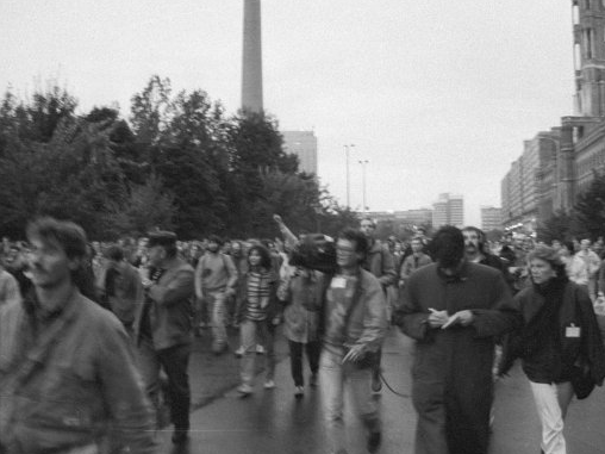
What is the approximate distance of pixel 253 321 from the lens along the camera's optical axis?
29.9 feet

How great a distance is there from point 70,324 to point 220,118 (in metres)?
47.5

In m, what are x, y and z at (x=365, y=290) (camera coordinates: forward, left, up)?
(5.92, -0.50, -0.51)

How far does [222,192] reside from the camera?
46656 millimetres

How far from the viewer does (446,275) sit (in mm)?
4519

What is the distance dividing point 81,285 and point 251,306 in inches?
239

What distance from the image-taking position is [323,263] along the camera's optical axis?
612 centimetres

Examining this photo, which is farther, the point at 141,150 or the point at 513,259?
the point at 141,150

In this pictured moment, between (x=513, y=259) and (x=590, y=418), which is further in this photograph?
(x=513, y=259)

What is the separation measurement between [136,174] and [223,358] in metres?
30.6

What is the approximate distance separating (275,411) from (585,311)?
3.78 meters

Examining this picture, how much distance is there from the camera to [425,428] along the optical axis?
433cm

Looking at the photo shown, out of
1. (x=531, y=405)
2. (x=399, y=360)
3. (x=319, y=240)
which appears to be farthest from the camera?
(x=399, y=360)

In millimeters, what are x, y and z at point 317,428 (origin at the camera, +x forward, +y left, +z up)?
(7040, -144, -1908)

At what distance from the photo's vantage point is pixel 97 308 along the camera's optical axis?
10.1 feet

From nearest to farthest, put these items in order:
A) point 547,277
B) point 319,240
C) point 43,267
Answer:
point 43,267
point 547,277
point 319,240

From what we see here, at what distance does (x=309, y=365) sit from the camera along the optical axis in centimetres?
1045

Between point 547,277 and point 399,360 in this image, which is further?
point 399,360

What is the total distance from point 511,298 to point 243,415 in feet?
13.0

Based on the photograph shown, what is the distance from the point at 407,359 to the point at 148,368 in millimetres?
5868

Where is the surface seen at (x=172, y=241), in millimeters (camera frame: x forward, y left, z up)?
(6460, 1117, -123)

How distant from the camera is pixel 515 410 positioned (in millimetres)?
7783

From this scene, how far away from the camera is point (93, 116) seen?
49.6m
